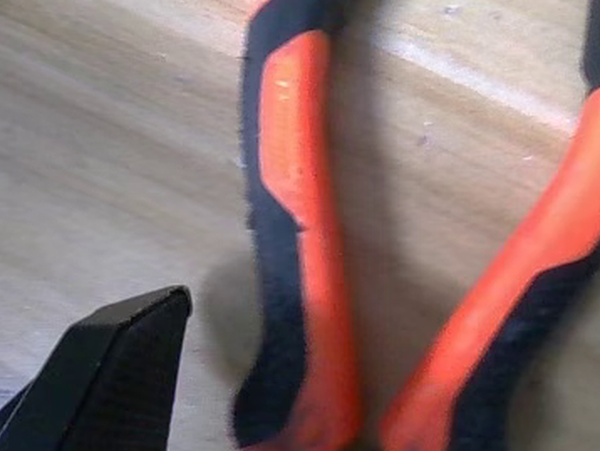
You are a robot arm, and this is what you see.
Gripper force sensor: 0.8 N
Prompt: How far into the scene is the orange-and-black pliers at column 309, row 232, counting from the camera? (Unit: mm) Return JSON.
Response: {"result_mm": 97}

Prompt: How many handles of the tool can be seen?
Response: Two handles.

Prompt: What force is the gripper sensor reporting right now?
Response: The gripper force sensor reads 0.8 N.

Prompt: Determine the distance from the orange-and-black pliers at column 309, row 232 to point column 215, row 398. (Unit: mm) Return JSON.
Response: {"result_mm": 33}

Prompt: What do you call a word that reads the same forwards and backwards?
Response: It is called a palindrome.

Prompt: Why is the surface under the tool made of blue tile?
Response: It isn't; it looks like pale wood.

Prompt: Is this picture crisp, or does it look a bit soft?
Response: It looks soft and somewhat blurry.

